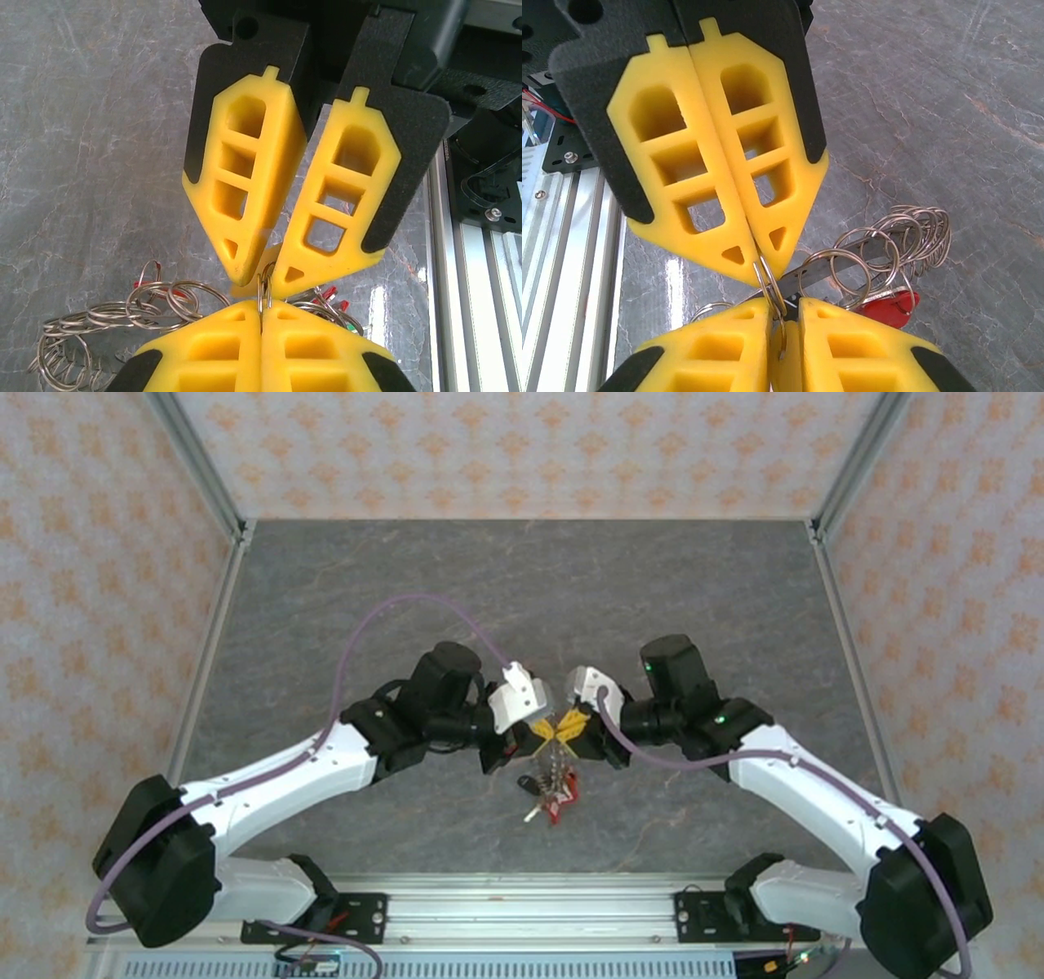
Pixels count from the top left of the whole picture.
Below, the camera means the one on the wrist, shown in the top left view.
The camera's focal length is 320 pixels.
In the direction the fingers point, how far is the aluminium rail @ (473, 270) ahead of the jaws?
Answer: About 0.167 metres, forward only.
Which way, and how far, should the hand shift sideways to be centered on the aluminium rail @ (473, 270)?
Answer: Approximately 0.195 metres right.
